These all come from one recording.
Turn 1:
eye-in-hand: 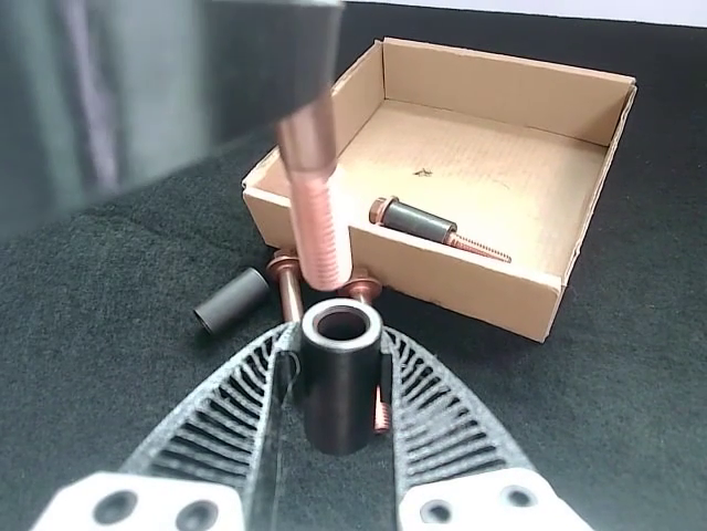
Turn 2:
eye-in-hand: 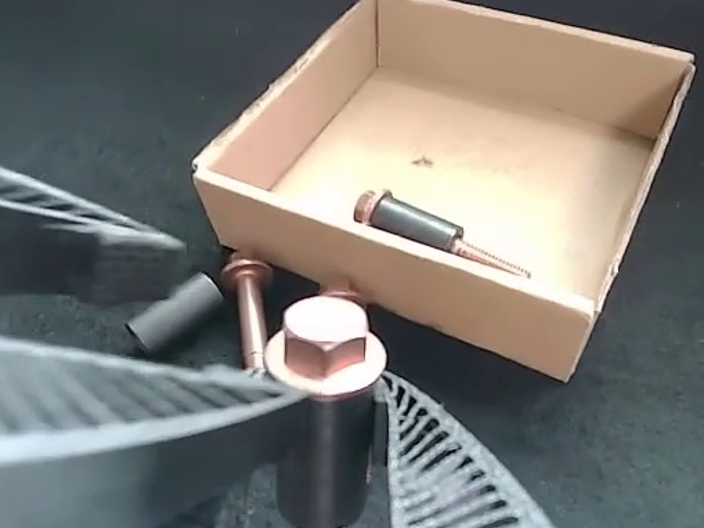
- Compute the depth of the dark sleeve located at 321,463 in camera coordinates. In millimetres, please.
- Around 110 millimeters.
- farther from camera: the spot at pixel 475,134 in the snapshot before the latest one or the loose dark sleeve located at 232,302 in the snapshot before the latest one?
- The spot at pixel 475,134 in the snapshot before the latest one.
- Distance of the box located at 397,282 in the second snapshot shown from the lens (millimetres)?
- Around 232 millimeters.
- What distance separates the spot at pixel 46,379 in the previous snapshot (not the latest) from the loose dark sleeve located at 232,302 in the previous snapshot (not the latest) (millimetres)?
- Around 98 millimeters.
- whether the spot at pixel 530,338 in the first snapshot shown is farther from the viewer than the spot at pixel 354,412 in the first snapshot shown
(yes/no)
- Yes.
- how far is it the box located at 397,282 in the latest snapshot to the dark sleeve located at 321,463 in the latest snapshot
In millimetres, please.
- Around 127 millimeters.
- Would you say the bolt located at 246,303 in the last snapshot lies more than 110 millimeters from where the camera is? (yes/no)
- Yes.
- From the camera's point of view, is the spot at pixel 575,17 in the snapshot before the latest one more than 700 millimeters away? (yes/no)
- No.
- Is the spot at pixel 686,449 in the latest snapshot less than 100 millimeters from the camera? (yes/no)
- No.
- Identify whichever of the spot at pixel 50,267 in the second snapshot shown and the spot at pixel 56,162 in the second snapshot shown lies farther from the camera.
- The spot at pixel 56,162 in the second snapshot shown.
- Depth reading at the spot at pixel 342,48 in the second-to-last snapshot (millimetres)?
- Around 419 millimeters.
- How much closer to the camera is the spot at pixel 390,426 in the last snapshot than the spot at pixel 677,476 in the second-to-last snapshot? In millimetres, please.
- 78 millimeters.
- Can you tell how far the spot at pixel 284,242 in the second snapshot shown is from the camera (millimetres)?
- Around 246 millimeters.
